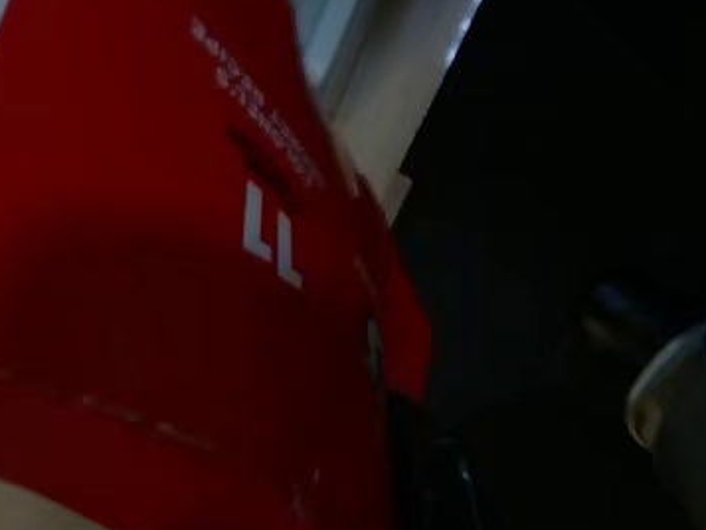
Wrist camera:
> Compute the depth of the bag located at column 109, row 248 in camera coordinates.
6.5 centimetres.
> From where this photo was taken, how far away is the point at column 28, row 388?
5.4 centimetres.
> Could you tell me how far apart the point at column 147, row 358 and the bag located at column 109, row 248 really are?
1.0 centimetres.
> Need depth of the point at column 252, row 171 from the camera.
8.3 centimetres.
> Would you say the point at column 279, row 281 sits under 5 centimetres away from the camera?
No.
